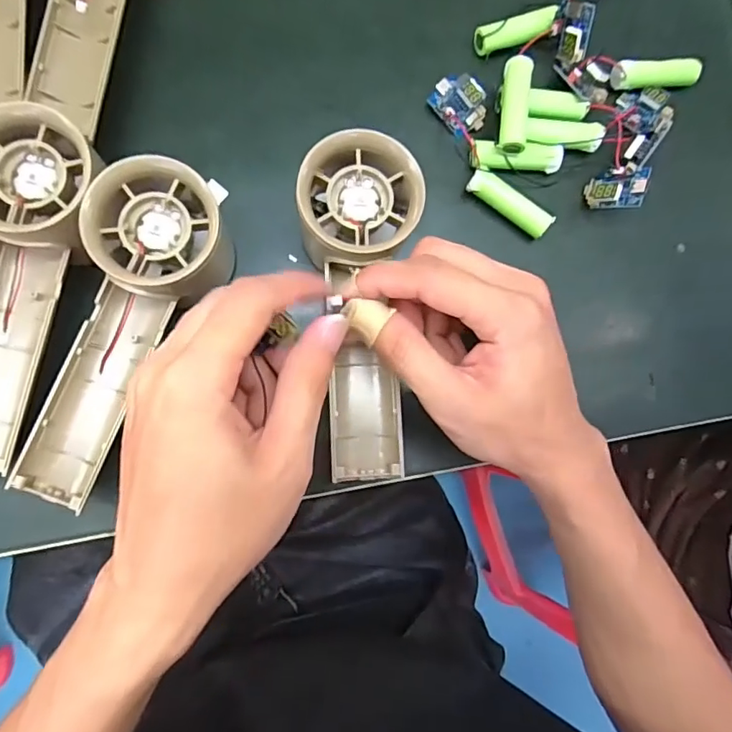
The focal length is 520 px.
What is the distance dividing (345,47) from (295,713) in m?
0.41

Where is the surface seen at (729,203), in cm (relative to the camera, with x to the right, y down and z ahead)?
(21.1, -9.5, 30.3)

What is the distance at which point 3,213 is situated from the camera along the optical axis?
0.23m

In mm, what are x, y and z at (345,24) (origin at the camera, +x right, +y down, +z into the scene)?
(-12, -201, 306)

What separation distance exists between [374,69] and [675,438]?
16.36 inches

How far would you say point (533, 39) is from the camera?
0.30 meters

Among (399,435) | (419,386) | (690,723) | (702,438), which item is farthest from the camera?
(702,438)

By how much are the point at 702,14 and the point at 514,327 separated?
28.1cm

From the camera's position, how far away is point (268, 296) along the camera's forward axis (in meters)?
0.19

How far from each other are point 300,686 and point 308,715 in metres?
0.02

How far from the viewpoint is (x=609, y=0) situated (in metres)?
0.31

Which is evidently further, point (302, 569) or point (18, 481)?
point (302, 569)

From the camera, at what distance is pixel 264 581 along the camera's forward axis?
1.362 ft

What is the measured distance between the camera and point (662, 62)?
0.976 ft

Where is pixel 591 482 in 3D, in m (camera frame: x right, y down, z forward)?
(0.106, 0.055, 0.244)

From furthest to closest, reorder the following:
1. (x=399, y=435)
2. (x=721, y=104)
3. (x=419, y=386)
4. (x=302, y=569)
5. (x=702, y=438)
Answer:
(x=702, y=438)
(x=302, y=569)
(x=721, y=104)
(x=399, y=435)
(x=419, y=386)

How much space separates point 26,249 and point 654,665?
0.37 m

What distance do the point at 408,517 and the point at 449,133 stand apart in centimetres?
30.7

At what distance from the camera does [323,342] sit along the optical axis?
0.20m

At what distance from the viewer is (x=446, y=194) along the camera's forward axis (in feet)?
0.98

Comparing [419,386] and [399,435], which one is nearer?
[419,386]

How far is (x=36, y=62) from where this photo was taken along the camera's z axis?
25.0cm

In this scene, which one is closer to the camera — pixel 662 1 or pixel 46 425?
pixel 46 425
